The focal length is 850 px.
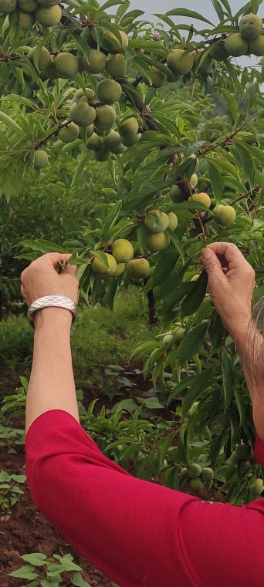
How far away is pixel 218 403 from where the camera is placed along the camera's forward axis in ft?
7.37

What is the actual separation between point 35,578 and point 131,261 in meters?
1.99

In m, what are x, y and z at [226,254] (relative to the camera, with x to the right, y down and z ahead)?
(0.21, -0.09, 1.85)

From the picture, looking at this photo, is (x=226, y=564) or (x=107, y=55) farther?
(x=107, y=55)

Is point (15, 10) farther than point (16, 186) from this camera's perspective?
No

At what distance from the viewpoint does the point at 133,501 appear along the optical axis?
44.0 inches

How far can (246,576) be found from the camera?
1.03 m

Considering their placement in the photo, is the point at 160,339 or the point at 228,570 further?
the point at 160,339

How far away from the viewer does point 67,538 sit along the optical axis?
1210 mm

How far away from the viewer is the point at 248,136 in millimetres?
2042

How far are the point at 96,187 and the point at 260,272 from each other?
7.99 ft

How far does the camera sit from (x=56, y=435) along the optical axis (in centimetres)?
124

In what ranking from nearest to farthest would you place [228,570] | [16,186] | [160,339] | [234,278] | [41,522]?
[228,570], [234,278], [16,186], [160,339], [41,522]

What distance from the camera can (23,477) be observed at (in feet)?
13.8

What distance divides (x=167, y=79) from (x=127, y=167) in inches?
12.0

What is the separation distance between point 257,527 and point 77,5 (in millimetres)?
1181

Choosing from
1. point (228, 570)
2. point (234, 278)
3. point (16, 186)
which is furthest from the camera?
point (16, 186)

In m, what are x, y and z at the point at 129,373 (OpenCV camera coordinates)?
(-0.02, 0.59, 6.43)

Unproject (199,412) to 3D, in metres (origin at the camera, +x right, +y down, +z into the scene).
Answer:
(0.18, 0.31, 2.25)

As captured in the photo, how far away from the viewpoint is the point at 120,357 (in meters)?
6.87

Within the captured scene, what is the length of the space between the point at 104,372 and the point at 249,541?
5.29 meters

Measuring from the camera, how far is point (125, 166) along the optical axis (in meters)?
2.16

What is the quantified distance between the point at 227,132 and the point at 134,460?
1.32m
